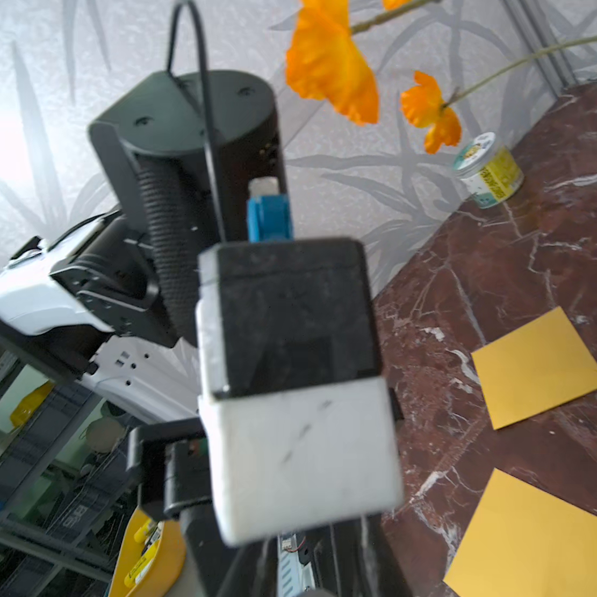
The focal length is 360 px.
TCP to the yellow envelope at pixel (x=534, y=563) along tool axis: 4.6 inches.
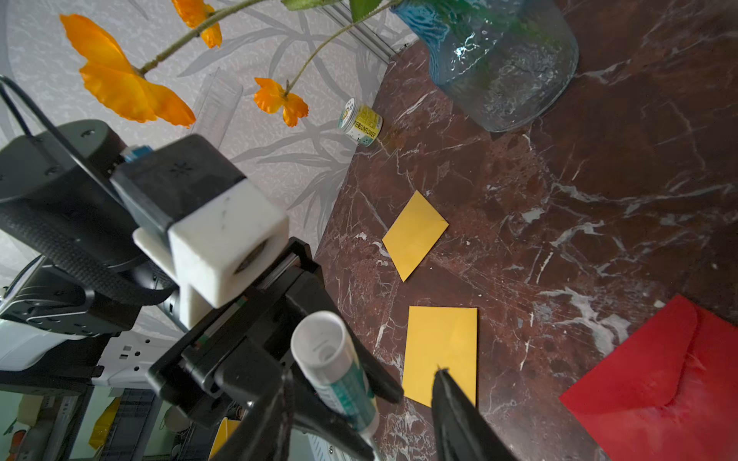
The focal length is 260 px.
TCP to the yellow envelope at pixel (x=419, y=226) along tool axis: 12.6 inches.
